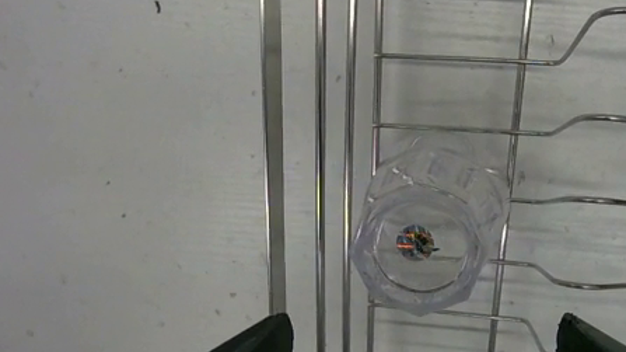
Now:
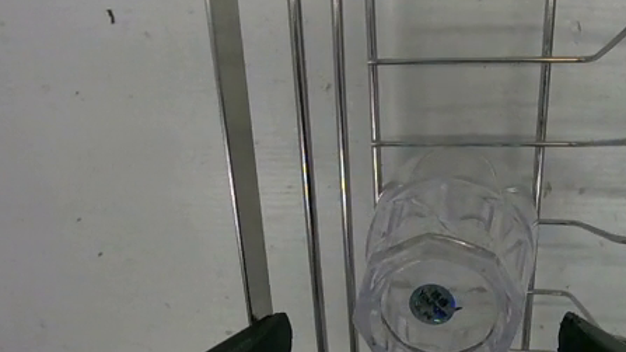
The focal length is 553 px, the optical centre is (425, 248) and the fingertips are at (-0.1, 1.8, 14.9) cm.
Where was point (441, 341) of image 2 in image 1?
[421, 279]
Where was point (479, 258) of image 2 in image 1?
[457, 207]
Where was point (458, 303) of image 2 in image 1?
[436, 244]
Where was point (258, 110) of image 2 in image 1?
[285, 96]
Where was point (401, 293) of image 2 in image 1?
[390, 234]
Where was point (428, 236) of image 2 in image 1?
[416, 186]
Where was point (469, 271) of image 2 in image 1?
[448, 217]
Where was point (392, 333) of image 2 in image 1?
[381, 270]
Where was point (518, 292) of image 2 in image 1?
[487, 240]
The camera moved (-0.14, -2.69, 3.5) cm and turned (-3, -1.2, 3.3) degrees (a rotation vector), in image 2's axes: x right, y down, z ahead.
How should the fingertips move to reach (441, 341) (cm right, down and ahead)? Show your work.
Same point in image 1: (421, 279)
Lens distortion: small
Without the rotation = (421, 279) rotated by (3, 1.2, -3.3) degrees = (434, 250)
Shift in y = 250 - 341 = -91 px
Pixels from centre = 250 - 248 = 2 px
Depth = (focal length · move down - pixels from centre · move ahead) / shift = (553 · (-2.69) - 2 · 3.5) / (-91) = (-1487.57 - 7) / (-91) = -1494.57 / (-91) = 16.4 cm
Right of the camera = (x - centre x) · depth / focal length = (441 - 425) · 16.4 / 553 = 0.5 cm
Down from the camera = (y - centre y) · depth / focal length = (341 - 248) · 16.4 / 553 = 2.8 cm
From the fingertips = (right, down, depth) - fingertips = (0.5, 2.8, 16.4) - (-0.1, 1.8, 14.9) = (0.6, 1.0, 1.5) cm
If I closed now, would that point be between the fingertips? no
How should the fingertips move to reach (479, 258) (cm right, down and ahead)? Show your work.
Same point in image 1: (457, 207)
Lens distortion: small
Without the rotation = (457, 207) rotated by (3, 1.2, -3.3) degrees = (466, 176)
Shift in y = 176 - 258 = -82 px
Pixels from centre = 176 - 248 = -72 px
Depth = (focal length · move down - pixels from centre · move ahead) / shift = (553 · (-2.69) - (-72) · 3.5) / (-82) = (-1487.57 - (-252)) / (-82) = -1235.57 / (-82) = 15.1 cm
Right of the camera = (x - centre x) · depth / focal length = (479 - 425) · 15.1 / 553 = 1.5 cm
Down from the camera = (y - centre y) · depth / focal length = (258 - 248) · 15.1 / 553 = 0.3 cm
From the fingertips = (right, down, depth) - fingertips = (1.5, 0.3, 15.1) - (-0.1, 1.8, 14.9) = (1.6, -1.5, 0.2) cm
If I closed now, would that point be between the fingertips? maybe
